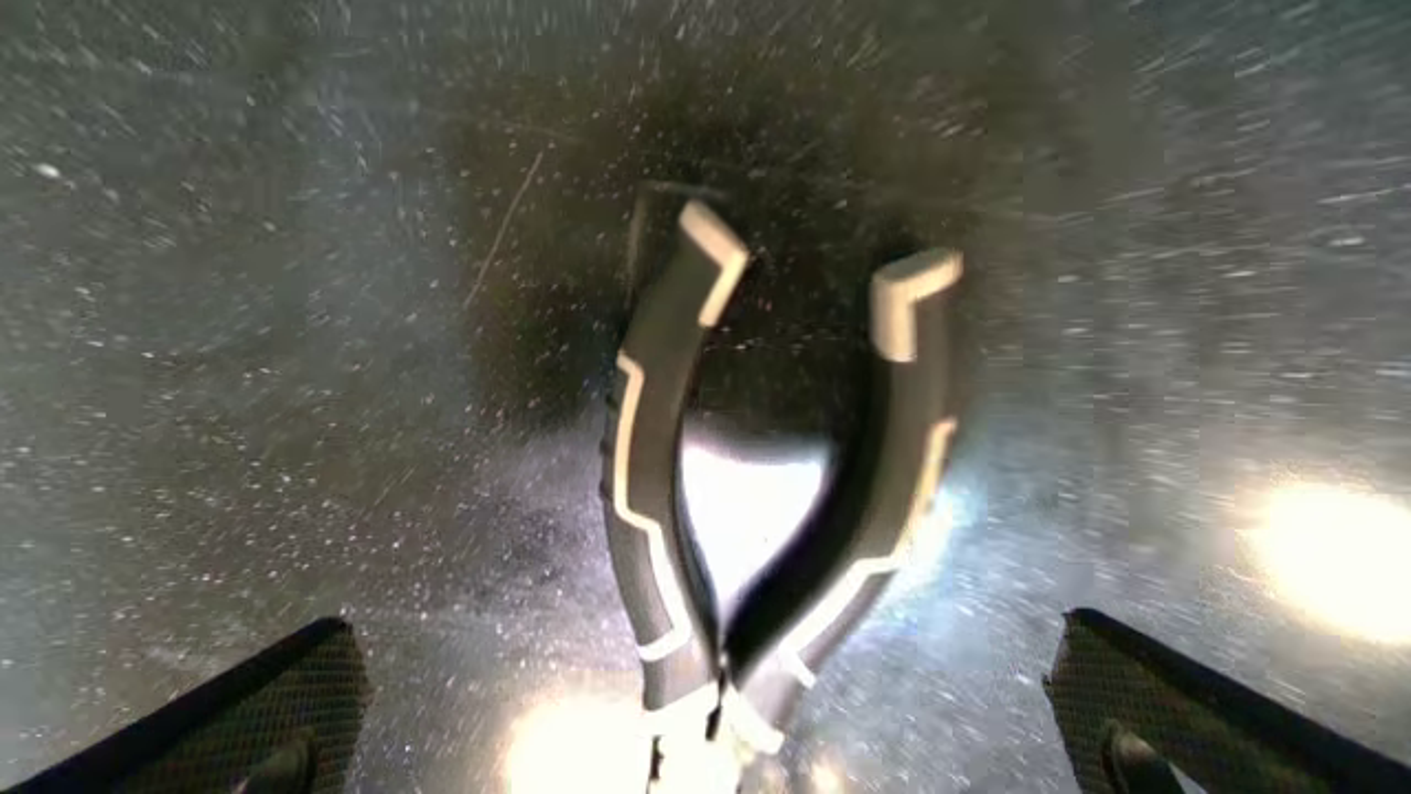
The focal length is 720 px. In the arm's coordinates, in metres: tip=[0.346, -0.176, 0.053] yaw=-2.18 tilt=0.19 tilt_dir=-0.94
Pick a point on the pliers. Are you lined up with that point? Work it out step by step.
Pliers: pixel (728, 673)
Going straight down, the gripper lands at: (692, 557)
Offset right in the picture ≈ 0.007 m
Offset up in the picture ≈ -0.027 m
Picture right, in the arm's axes = (cos(yaw), sin(yaw)) = (cos(-2.18), sin(-2.18)) = (-0.572, -0.820)
Picture up, in the arm's axes = (-sin(yaw), cos(yaw)) = (0.820, -0.572)
Move = offset right * picture right + offset up * picture up = 0.007 * (-0.572, -0.820) + (-0.027) * (0.820, -0.572) = (-0.026, 0.010) m
Goal = tip + move = (0.346, -0.176) + (-0.026, 0.010) = (0.320, -0.166) m
Length of the move = sqrt((-0.026)^2 + 0.010^2) = 0.028 m
Lined up (within 0.02 m)? 0.028 >= 0.02, so no
